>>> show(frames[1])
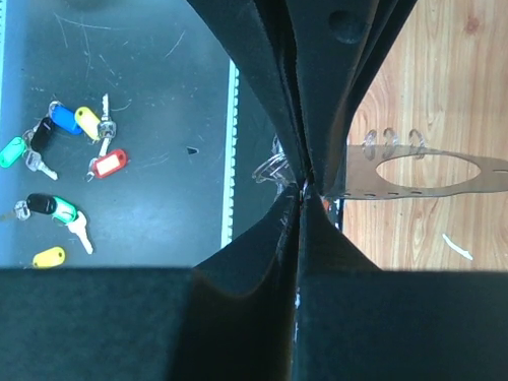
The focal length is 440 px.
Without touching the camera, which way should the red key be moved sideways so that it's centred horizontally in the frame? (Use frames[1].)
right
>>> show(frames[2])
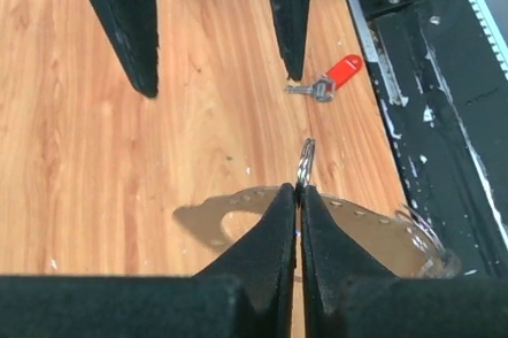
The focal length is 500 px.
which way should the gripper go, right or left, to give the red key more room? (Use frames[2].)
left
